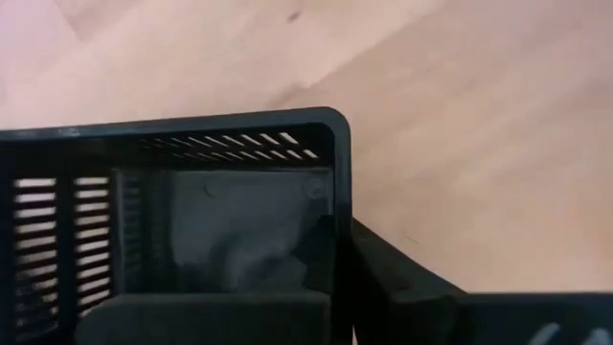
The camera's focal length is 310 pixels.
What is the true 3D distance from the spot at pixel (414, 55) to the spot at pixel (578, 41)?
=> 8.6 centimeters
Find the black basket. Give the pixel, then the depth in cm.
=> (192, 220), 18.2 centimeters
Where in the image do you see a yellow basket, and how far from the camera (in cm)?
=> not in this picture
